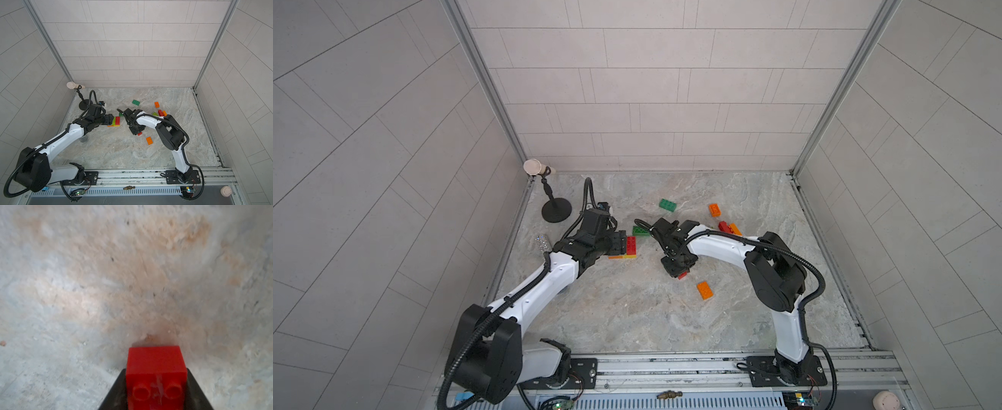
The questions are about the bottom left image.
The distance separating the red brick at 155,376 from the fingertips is 2.1 centimeters.
